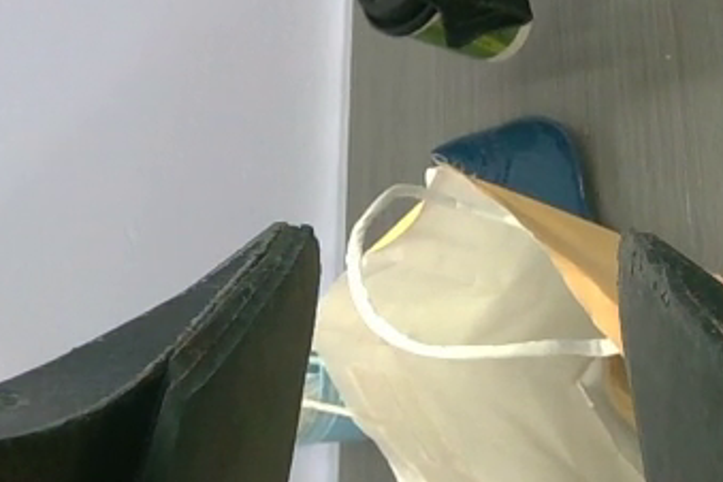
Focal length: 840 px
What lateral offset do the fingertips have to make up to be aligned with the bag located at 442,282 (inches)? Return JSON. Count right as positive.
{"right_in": -0.7}
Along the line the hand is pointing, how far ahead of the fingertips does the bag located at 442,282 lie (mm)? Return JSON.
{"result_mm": 145}
